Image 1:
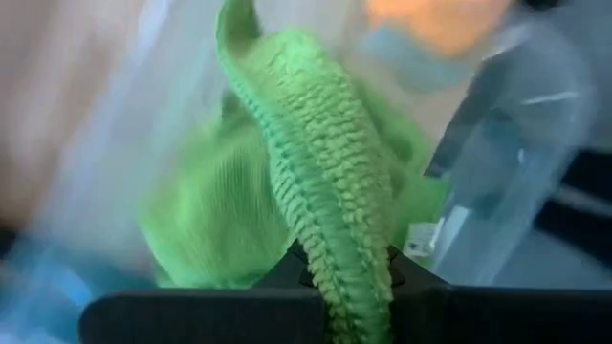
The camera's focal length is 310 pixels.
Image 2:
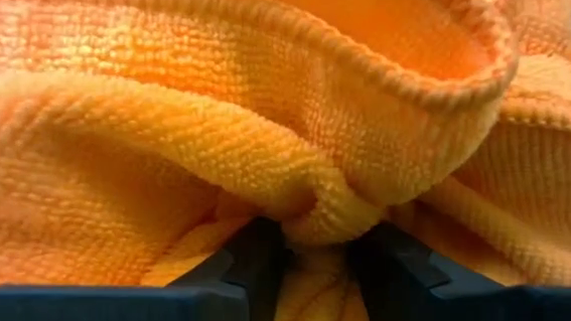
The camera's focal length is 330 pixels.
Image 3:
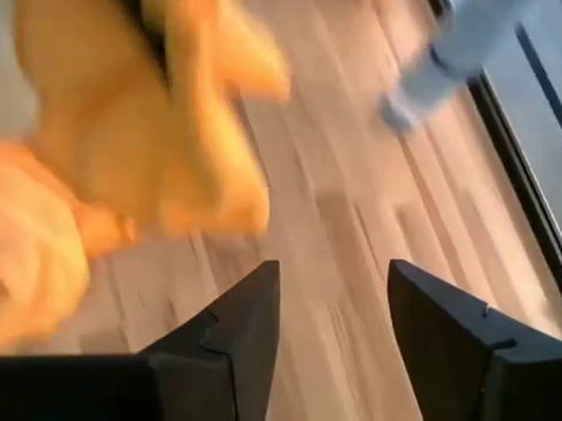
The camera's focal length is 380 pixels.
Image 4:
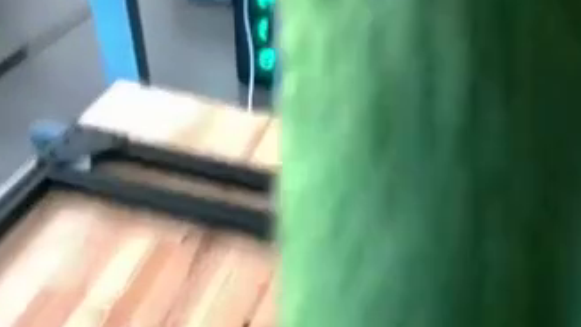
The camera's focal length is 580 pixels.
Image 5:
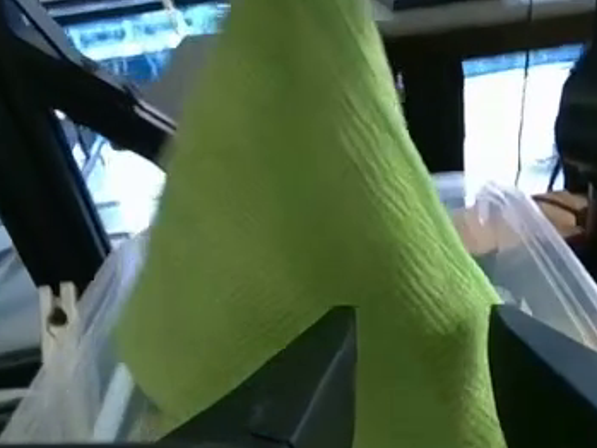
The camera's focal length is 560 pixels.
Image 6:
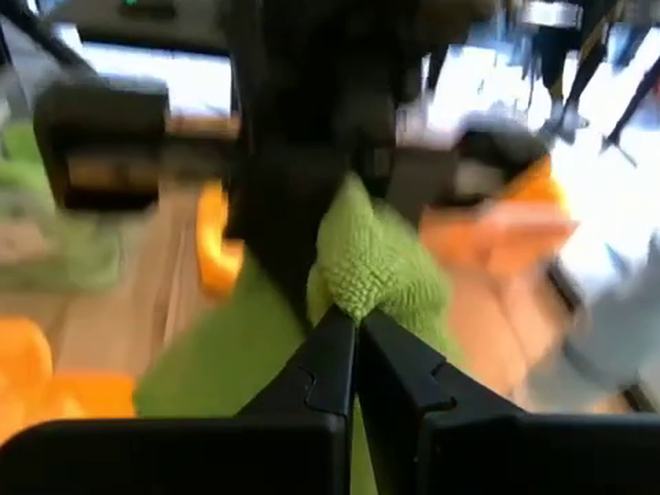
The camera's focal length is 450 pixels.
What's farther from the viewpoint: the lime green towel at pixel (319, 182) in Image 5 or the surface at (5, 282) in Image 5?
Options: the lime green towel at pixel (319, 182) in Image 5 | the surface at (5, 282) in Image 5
the surface at (5, 282) in Image 5
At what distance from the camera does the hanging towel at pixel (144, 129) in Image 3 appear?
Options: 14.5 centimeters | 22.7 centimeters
14.5 centimeters
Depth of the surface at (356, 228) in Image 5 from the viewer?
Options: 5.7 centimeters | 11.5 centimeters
11.5 centimeters
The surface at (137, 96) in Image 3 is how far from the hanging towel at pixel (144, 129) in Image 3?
1.2 centimeters
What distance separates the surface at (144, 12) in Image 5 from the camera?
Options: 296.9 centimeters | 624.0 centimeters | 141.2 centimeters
296.9 centimeters
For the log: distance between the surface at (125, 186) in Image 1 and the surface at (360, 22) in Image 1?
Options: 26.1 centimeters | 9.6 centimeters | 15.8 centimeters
26.1 centimeters
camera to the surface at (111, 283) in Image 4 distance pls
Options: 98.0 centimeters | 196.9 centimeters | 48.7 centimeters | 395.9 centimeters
48.7 centimeters
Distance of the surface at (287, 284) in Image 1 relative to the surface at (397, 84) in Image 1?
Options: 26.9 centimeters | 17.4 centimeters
26.9 centimeters
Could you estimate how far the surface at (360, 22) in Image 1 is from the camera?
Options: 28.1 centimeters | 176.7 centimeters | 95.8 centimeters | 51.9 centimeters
28.1 centimeters
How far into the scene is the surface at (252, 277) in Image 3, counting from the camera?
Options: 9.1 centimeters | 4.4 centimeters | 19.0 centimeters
9.1 centimeters
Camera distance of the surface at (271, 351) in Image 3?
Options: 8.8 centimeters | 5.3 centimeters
8.8 centimeters
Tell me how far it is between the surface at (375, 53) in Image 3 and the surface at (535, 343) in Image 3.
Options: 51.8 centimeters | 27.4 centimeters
51.8 centimeters
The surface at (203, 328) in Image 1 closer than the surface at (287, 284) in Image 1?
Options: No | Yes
Yes
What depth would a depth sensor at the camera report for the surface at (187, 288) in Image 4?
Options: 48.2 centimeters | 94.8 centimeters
48.2 centimeters
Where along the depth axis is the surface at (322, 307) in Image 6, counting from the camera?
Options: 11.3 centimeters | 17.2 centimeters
11.3 centimeters
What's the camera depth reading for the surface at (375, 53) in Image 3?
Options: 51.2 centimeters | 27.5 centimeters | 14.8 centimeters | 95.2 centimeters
51.2 centimeters
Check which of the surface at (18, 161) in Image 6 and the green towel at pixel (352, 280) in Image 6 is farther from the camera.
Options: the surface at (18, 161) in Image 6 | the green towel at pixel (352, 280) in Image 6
the surface at (18, 161) in Image 6
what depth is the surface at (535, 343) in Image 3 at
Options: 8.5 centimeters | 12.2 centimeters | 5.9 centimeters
5.9 centimeters
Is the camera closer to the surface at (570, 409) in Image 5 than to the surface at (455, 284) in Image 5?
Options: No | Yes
Yes
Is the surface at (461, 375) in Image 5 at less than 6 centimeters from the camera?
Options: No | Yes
No
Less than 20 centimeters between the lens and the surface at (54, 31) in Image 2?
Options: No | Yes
Yes
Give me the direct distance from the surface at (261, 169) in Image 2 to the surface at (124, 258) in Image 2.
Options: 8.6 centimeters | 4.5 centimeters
4.5 centimeters
